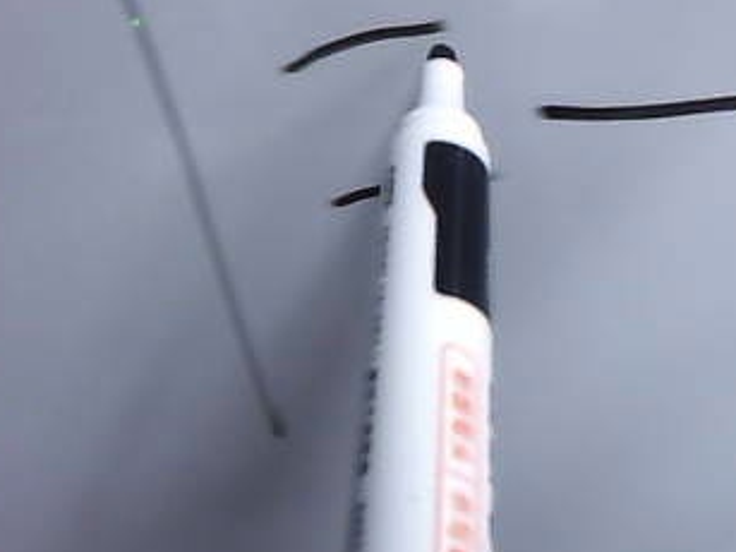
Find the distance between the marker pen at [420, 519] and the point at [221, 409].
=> approx. 16.0 centimeters
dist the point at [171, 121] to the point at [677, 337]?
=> approx. 10.4 centimeters
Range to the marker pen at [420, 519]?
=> approx. 10.5 centimeters
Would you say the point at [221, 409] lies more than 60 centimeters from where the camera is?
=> no
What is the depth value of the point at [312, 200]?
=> approx. 21.2 centimeters
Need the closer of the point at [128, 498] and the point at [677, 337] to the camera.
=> the point at [677, 337]
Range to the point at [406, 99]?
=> approx. 19.0 centimeters
